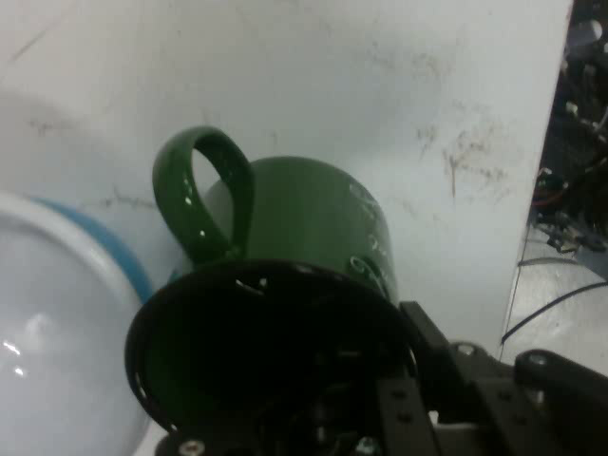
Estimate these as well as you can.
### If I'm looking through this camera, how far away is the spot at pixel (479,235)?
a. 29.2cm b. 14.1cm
a

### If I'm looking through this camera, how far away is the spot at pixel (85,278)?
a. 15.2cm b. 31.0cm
b

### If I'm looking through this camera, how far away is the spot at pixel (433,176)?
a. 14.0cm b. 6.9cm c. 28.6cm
c

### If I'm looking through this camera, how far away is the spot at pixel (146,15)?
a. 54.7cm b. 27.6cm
b

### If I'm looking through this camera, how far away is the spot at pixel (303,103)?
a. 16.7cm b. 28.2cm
b

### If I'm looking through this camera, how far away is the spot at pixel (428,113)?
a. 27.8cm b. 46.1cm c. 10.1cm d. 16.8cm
a

